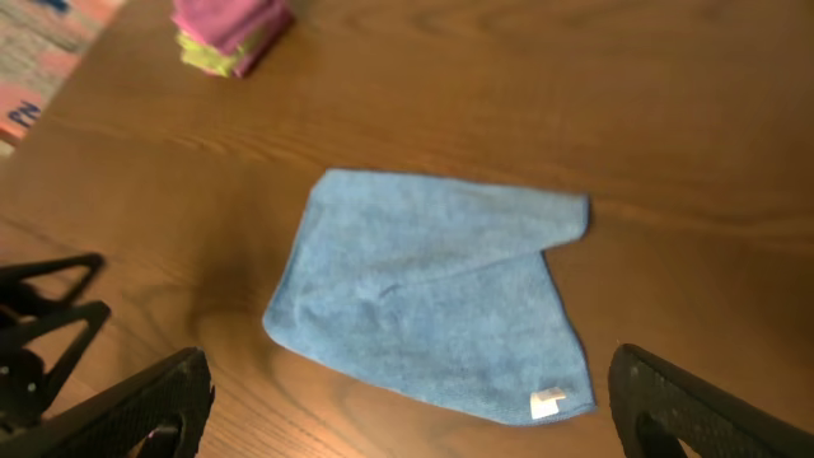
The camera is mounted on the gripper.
[request] Please estimate the fingertips' distance from the small white tag at 543,398. Use centimeters.
[reply] I'd put it at 28.1 centimeters.
[request] Is the cloth at 416,304 inside 56 centimeters of the manipulator's finger tips?
[reply] yes
